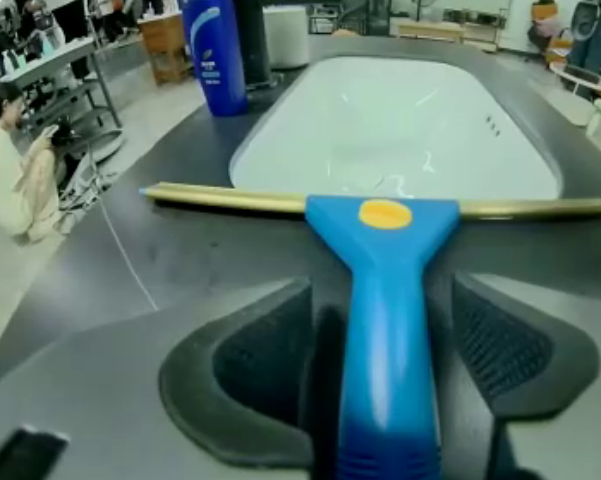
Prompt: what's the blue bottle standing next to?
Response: it's standing on the dark countertop next to the white sink.

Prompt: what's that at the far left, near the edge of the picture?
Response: a person crouching or sitting low

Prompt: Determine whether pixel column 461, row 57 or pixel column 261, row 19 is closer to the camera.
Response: pixel column 261, row 19

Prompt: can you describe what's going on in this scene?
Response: a gripper is at a blue-handled tool with a long gold-coloured bar, over a dark countertop with a white basin set into it. a blue bottle stands by the basin, and behind it is a busy room with tables, shelves and a few people.

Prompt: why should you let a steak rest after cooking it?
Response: resting lets the juices settle back into the meat so fewer run out when you cut it.

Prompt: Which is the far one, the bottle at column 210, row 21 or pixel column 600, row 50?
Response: pixel column 600, row 50

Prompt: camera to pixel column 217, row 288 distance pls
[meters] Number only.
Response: 0.159

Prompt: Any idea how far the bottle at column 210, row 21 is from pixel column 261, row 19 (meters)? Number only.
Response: 0.099

